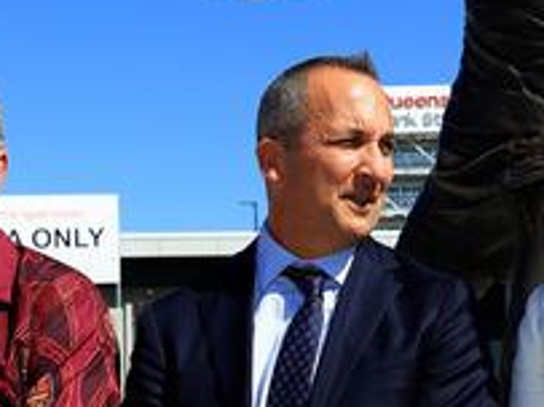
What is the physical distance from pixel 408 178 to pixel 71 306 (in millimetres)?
50649

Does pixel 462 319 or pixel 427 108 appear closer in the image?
pixel 462 319

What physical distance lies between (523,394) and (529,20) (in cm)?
156

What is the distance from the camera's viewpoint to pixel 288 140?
2.92 meters

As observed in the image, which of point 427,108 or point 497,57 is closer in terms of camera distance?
point 497,57

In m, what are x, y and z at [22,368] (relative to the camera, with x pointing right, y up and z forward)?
(-0.49, -0.32, 2.99)

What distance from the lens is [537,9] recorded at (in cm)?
405

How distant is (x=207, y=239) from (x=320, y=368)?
2684 centimetres

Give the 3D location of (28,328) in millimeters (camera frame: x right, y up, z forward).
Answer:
(-478, -246, 3009)

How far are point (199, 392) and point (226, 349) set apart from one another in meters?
0.10

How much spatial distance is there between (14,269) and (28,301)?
103 mm

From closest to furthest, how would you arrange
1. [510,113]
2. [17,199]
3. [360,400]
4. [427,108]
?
1. [360,400]
2. [510,113]
3. [17,199]
4. [427,108]

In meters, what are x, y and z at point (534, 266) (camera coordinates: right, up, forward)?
(0.69, -0.17, 3.92)

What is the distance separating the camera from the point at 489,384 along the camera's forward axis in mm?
2861

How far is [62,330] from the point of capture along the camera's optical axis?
3015 millimetres

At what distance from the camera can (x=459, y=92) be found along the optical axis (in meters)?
4.23

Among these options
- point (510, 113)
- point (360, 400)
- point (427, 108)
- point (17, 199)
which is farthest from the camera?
point (427, 108)

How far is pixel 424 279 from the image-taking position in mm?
2923

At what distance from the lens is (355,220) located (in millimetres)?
2914

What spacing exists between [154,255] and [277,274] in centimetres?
2654

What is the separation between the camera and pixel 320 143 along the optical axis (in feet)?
9.46

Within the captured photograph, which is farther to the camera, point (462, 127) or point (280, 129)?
point (462, 127)

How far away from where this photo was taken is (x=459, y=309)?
9.46ft
